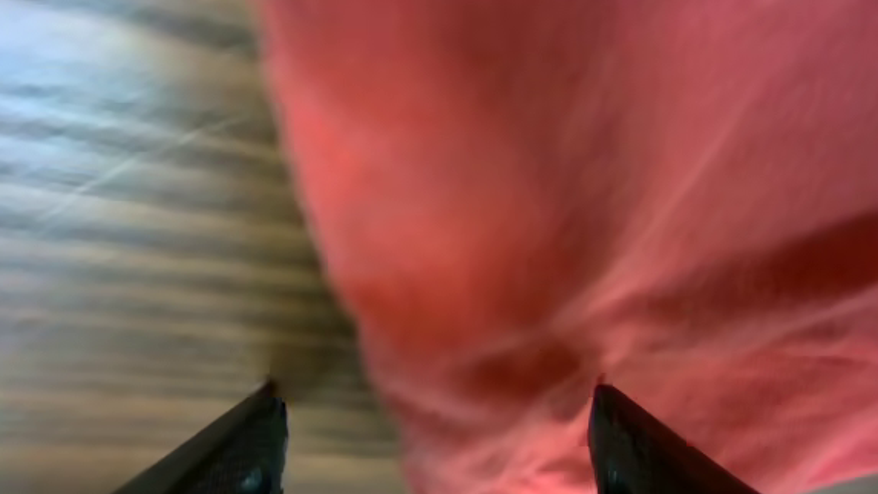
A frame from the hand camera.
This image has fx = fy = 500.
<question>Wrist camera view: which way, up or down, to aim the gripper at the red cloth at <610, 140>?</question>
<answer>Looks like up.</answer>
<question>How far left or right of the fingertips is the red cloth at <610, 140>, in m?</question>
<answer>0.023 meters to the right, more or less.</answer>
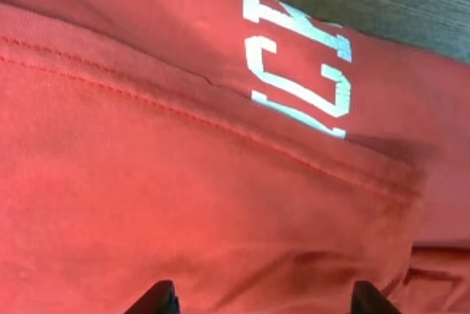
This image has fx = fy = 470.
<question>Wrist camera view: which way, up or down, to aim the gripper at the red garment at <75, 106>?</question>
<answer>Looks like up.</answer>
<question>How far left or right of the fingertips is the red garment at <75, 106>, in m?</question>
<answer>0.064 meters to the left, more or less.</answer>
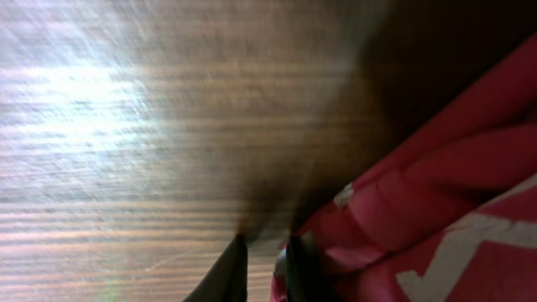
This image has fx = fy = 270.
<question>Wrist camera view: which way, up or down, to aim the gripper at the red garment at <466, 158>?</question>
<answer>Looks like up.</answer>
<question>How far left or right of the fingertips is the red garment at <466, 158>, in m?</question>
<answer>0.041 meters to the right, more or less.</answer>
